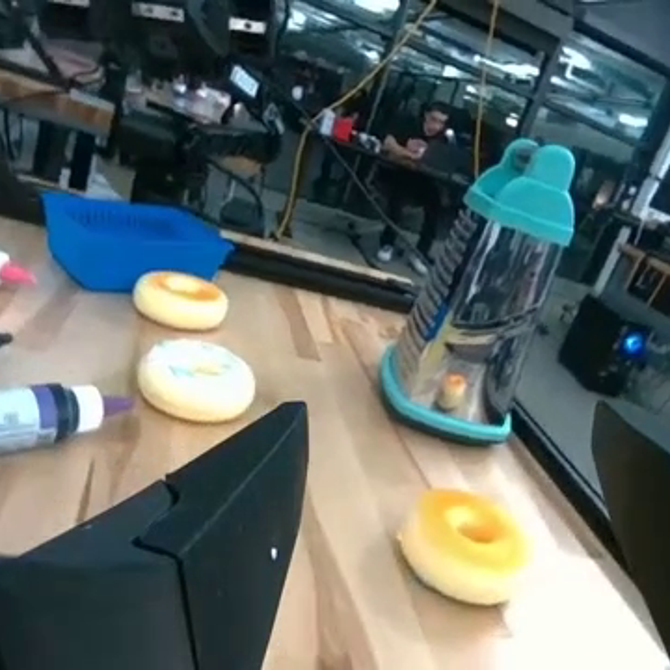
Compare the frosted doughnut at <194, 378> and the basket at <116, 241>. Which is longer in real life?
Options: the basket | the frosted doughnut
Answer:
the basket
From the camera's view, to reach the basket at <116, 241>, which way must the yellow doughnut at <462, 540> travel horizontally?
Options: right | left
Answer:
left
which direction does the frosted doughnut at <194, 378> need to be dragged to reach the yellow doughnut at <462, 540>, right or left?
Options: right | left
Answer:
right
Is the gripper opening of 13 cm wide enough to fit around the yellow doughnut at <462, 540>?
Options: Yes | No
Answer:
Yes
Thinking about the basket at <116, 241>, would the yellow doughnut at <462, 540> need to go farther away from the camera or closer to the camera to end up in the same spot?
Options: closer | farther
Answer:
farther
is the yellow doughnut at <462, 540> down or up from the frosted doughnut at <194, 378> in the photo? one word answer
Options: down | up
Answer:
down
Considering only the vertical axis of the image, is the basket at <116, 241> down or up from the yellow doughnut at <462, 540>?
Options: up | down
Answer:
up
